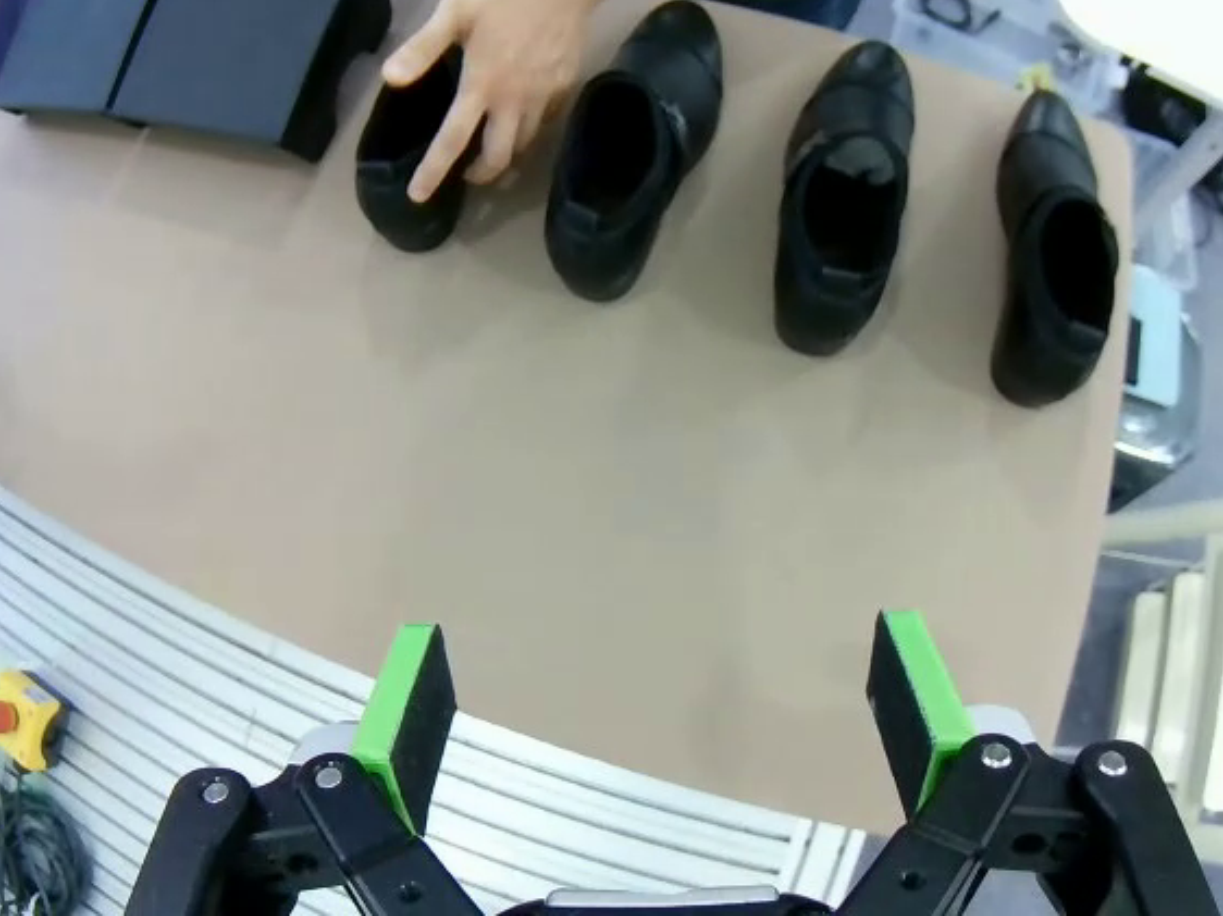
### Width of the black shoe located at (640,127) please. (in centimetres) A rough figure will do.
~9 cm

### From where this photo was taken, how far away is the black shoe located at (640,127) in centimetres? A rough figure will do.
~53 cm

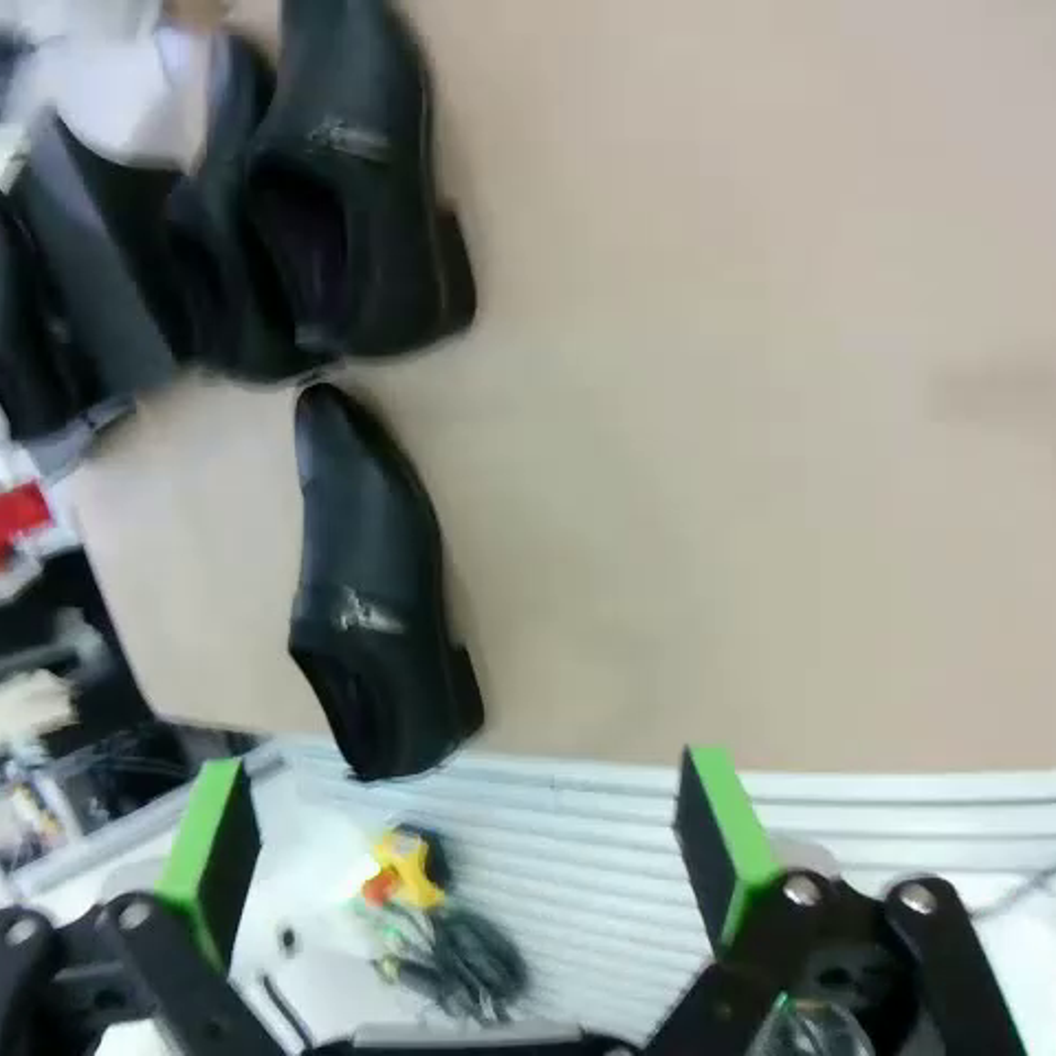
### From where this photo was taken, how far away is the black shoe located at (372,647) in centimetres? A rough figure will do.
~50 cm

